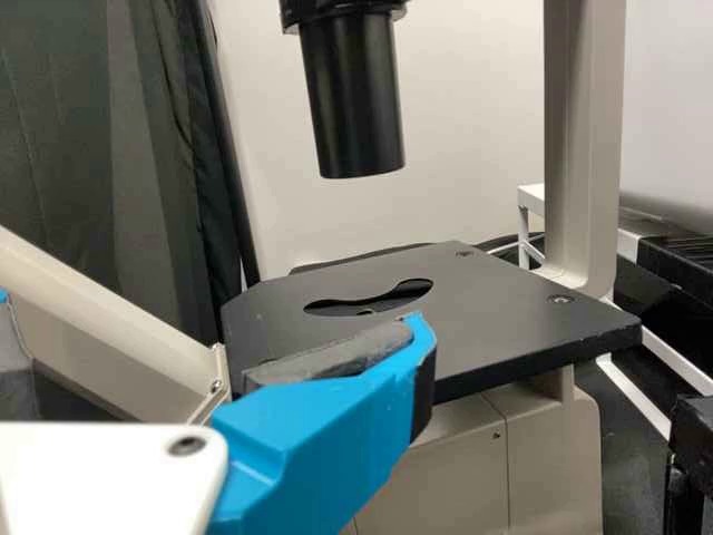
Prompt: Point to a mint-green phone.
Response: no mint-green phone in this image

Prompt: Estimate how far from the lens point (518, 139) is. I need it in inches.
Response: 35.0 in

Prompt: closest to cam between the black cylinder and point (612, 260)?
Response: the black cylinder

